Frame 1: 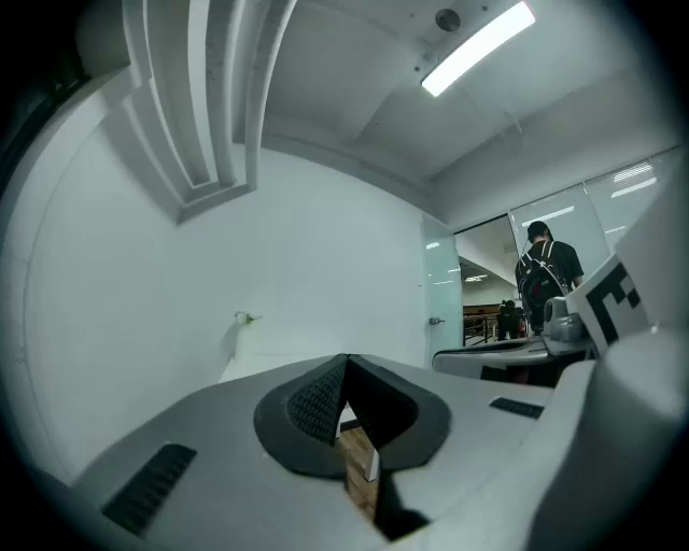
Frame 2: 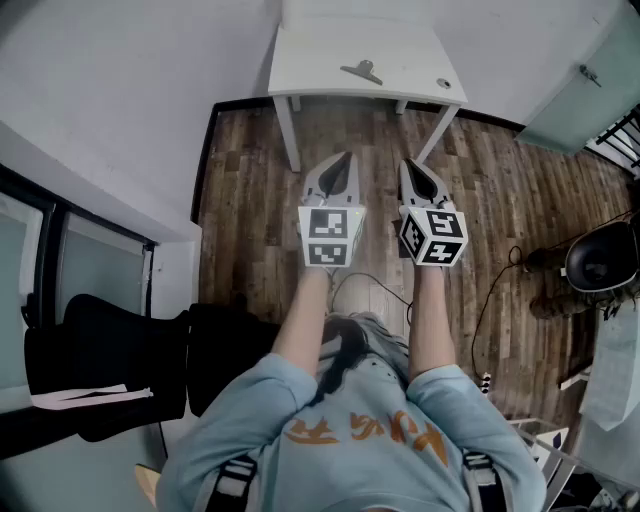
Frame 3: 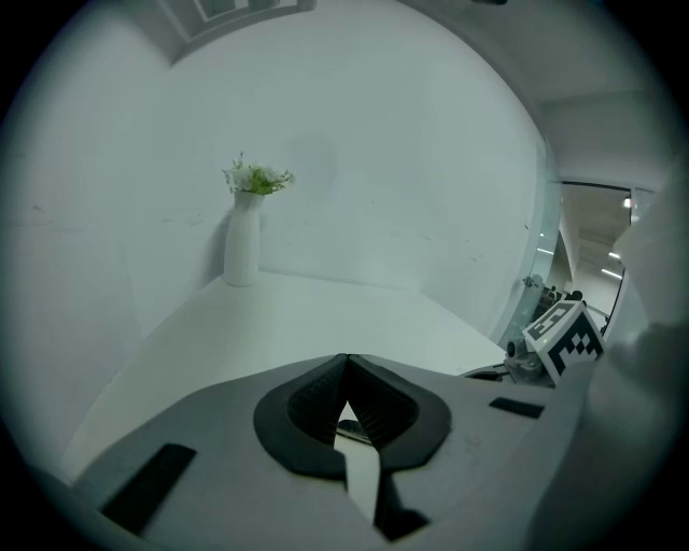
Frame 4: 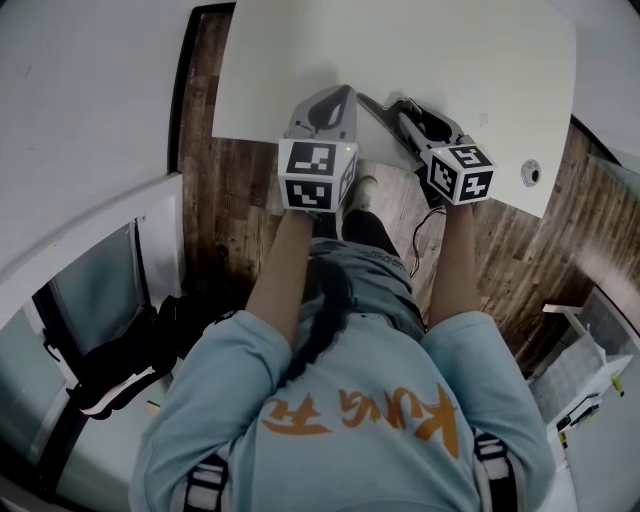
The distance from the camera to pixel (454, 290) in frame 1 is 2.13 m.
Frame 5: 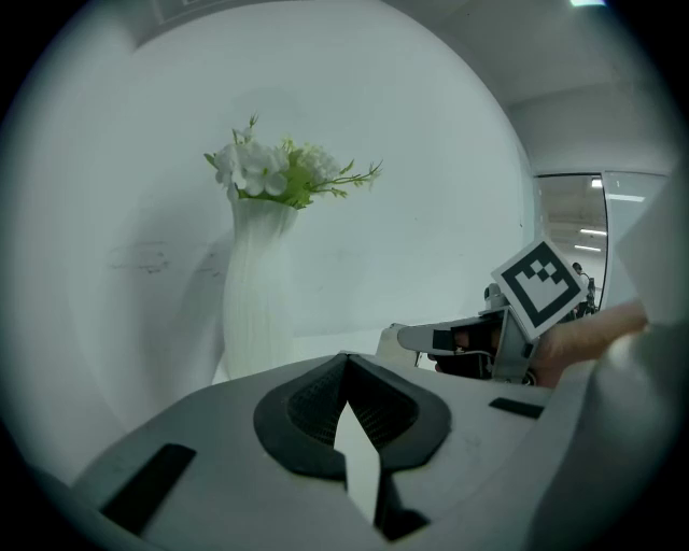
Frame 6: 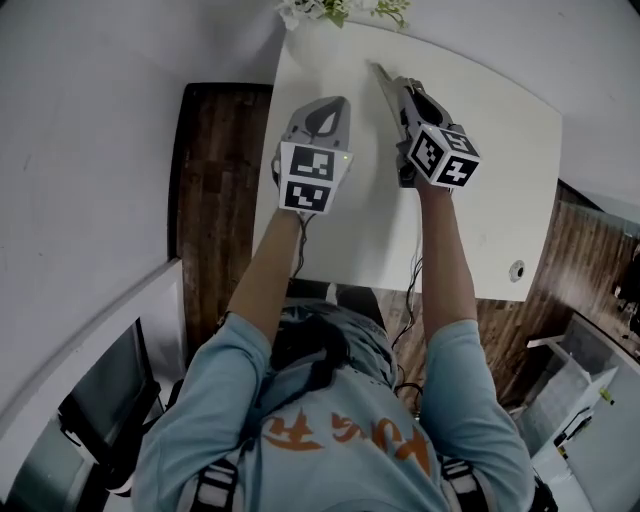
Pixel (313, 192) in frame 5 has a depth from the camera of 0.16 m.
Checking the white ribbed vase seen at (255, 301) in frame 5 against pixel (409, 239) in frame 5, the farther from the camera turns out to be pixel (409, 239) in frame 5.
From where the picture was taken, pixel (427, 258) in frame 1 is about 1.97 m away.
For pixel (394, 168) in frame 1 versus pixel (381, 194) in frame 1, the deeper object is pixel (394, 168) in frame 1.
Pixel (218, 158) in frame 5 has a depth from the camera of 0.10 m.
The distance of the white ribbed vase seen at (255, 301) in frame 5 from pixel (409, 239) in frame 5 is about 0.40 m.
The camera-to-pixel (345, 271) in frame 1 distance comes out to 1.39 m.
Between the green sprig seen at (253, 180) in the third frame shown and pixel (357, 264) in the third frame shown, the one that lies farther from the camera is pixel (357, 264) in the third frame shown.
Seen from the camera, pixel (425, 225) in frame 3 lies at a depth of 0.63 m.
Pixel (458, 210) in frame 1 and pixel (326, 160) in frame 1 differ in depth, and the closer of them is pixel (326, 160) in frame 1.
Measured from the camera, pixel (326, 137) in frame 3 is 0.44 m away.
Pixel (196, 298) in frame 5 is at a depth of 0.25 m.
